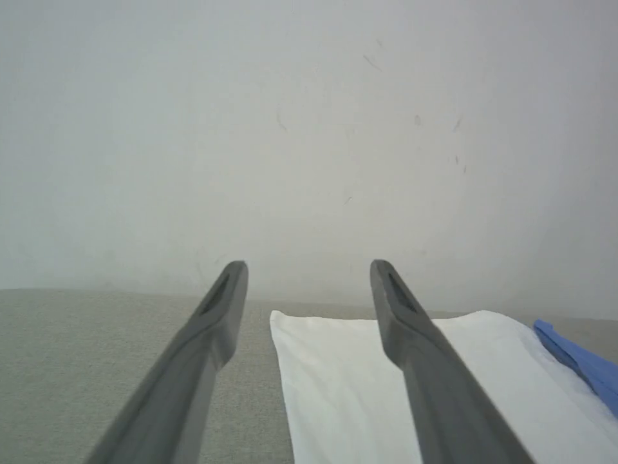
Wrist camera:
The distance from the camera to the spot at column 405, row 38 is 16 inches.
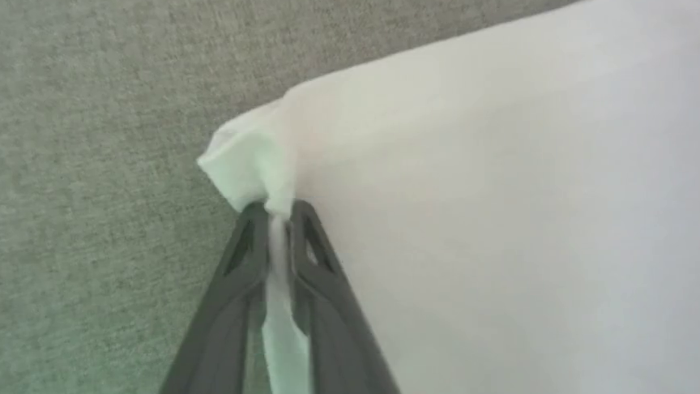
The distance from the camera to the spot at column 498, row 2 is 5 inches.
